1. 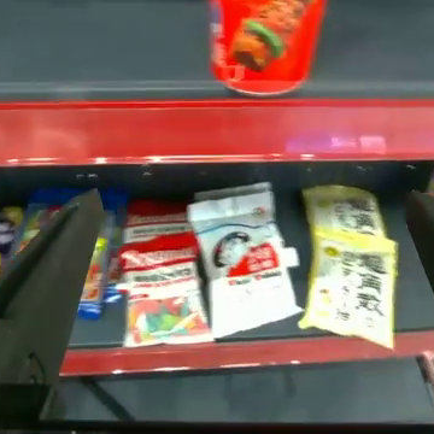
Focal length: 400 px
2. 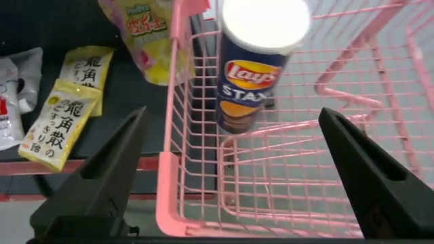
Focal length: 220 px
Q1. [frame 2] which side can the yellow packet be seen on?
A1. left

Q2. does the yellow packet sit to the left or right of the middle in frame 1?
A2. right

